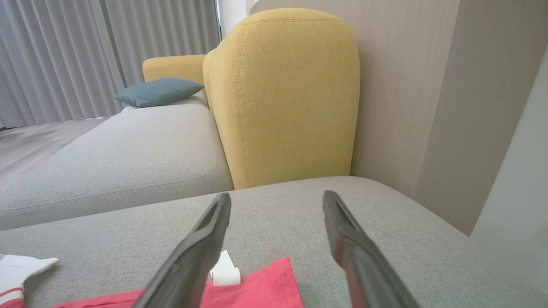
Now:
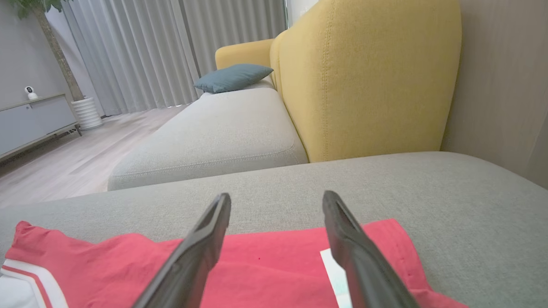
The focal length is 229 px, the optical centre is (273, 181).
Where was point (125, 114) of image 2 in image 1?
[31, 126]
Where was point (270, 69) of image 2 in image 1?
[201, 86]
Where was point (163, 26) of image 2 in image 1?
[81, 30]
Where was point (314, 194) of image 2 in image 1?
hidden
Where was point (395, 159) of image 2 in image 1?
[306, 186]
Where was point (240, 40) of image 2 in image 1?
[172, 51]
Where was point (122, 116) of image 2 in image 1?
[27, 129]
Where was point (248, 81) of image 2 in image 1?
[177, 96]
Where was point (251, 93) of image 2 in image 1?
[178, 110]
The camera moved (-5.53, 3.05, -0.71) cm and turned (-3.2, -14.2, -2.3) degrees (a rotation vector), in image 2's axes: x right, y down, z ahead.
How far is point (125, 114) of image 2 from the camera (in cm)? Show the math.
In image 1: (31, 126)
Lens distortion: too large to triangulate
Estimated depth: about 354.2 cm
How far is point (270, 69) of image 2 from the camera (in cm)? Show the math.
In image 1: (201, 86)
Lens distortion: small
Corrected for the turn = (201, 86) rotated by (3.2, 14.2, 2.3) degrees = (263, 73)
Parallax in x = 263 - 270 = -7 px, too small to triangulate
Estimated depth: about 166.0 cm
